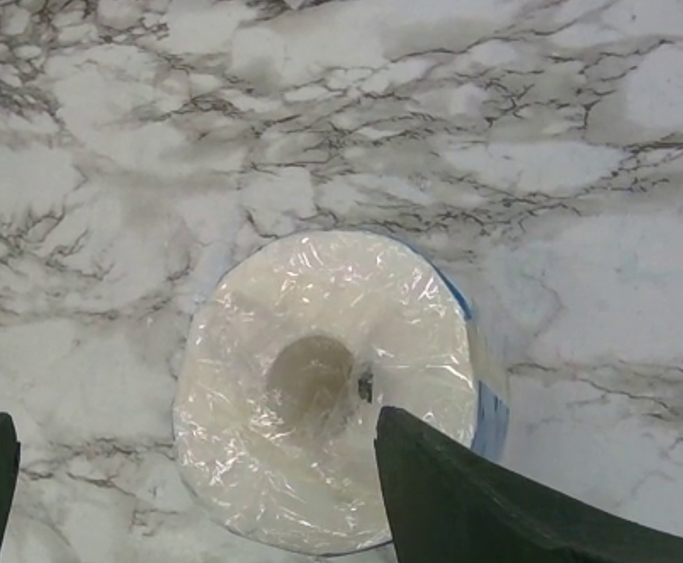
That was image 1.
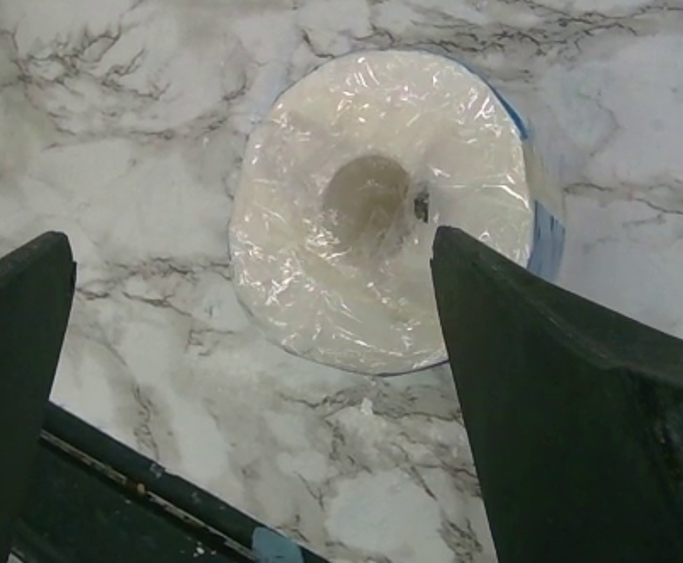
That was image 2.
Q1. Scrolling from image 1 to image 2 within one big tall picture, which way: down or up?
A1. down

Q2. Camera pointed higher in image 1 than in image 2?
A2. yes

